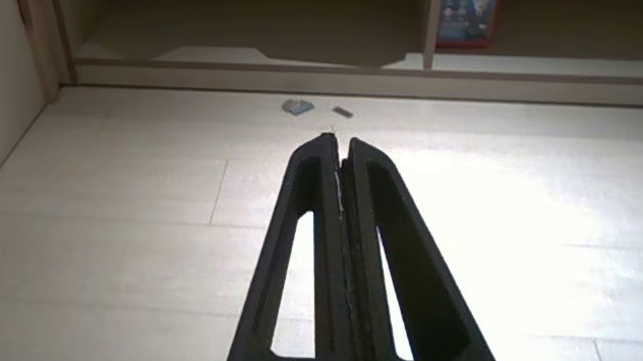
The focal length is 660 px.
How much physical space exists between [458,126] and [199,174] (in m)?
0.539

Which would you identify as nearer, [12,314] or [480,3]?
[12,314]

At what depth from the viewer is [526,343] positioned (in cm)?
95.0

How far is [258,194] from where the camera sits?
118.6cm

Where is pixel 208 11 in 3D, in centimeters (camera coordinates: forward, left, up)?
(161.4, 28.2, 41.9)

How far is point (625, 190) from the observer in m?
1.223

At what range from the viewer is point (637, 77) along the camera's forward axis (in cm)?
141.0

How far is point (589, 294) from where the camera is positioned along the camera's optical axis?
1.025 meters

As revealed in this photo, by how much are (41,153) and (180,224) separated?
36.5cm

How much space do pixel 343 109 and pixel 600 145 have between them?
20.42 inches

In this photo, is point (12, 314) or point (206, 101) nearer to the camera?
point (12, 314)

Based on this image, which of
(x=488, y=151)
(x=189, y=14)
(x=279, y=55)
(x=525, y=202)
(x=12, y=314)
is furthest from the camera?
(x=189, y=14)

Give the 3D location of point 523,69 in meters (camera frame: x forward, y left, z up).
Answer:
(1.424, -0.428, 0.237)

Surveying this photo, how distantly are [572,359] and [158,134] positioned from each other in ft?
2.820

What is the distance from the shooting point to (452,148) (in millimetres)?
1309

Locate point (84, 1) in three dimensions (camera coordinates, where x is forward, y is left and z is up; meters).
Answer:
(1.482, 0.546, 0.414)

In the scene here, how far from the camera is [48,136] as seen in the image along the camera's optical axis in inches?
51.48

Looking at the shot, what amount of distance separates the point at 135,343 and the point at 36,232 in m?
0.316

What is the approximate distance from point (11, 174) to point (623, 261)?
109.3cm

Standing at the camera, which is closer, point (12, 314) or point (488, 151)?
point (12, 314)

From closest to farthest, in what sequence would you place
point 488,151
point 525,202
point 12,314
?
point 12,314
point 525,202
point 488,151

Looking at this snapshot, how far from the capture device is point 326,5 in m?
1.643

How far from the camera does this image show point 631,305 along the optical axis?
1.009 m
